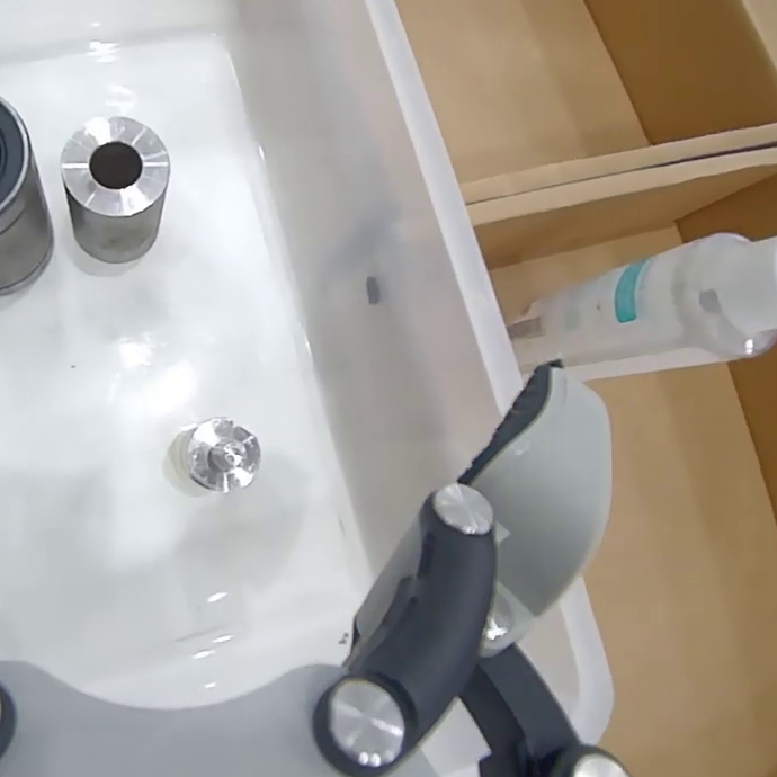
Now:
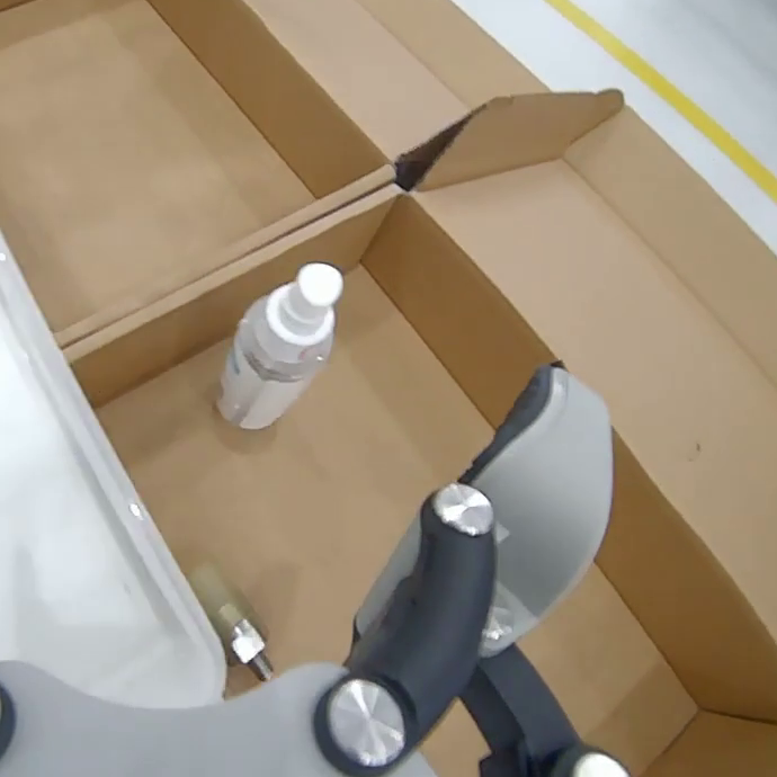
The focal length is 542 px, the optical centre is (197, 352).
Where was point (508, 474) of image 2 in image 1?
on the gripper
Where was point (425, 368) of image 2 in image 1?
[711, 373]
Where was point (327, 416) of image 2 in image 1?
[602, 394]
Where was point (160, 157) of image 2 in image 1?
[474, 10]
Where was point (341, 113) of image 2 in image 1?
[754, 34]
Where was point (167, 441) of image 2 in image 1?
hidden
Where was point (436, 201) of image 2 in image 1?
out of view
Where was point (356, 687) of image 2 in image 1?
on the gripper
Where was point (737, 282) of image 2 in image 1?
out of view
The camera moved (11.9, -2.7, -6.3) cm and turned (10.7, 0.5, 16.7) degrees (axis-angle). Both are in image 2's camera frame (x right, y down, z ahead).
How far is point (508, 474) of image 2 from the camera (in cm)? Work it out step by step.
Match in image 1: it moves with the camera, so can't triangulate
Depth by eye ≈ 8.7 cm
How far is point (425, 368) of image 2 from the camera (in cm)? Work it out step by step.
Match in image 1: (711, 373)
Lens distortion: too large to triangulate
Depth by eye ≈ 32.4 cm
